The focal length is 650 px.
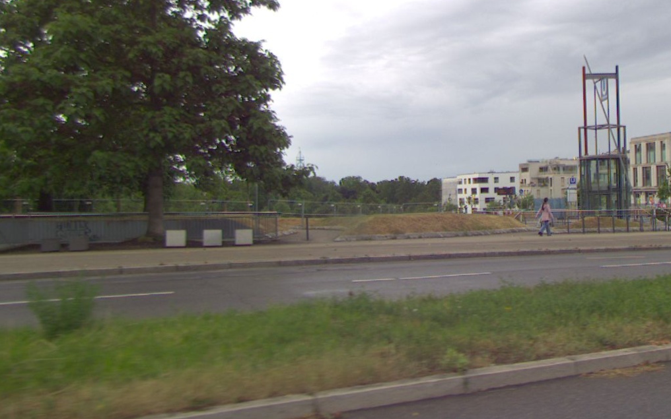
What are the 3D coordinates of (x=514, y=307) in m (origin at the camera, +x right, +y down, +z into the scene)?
(2.02, 1.07, 7.15)

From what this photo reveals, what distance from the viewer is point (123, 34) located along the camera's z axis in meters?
24.1

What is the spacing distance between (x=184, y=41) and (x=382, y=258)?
10.1 meters

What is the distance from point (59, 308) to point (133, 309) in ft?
7.59

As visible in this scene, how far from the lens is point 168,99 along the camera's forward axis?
68.0 ft

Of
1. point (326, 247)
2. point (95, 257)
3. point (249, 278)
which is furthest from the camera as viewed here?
point (326, 247)

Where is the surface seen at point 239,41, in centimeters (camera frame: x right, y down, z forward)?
(-292, -510, 2116)

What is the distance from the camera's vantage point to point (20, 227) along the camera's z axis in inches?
944

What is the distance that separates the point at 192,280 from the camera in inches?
451

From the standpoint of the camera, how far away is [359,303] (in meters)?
7.30

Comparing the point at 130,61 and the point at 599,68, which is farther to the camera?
the point at 599,68

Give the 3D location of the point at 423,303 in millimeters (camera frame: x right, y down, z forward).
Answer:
(998, 1015, 7241)

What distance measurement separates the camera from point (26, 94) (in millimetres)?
19972

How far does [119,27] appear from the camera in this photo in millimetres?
19894

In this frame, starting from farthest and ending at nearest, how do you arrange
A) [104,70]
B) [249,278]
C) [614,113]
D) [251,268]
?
[614,113]
[104,70]
[251,268]
[249,278]

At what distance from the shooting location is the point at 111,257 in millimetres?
14377

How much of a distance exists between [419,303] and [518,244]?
34.9 ft

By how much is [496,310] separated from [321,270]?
589cm

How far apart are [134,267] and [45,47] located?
1011 centimetres

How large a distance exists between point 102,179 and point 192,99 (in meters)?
11.6

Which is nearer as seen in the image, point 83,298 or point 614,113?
point 83,298

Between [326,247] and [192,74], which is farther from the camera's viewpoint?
[192,74]

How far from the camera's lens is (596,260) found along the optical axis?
44.4 feet
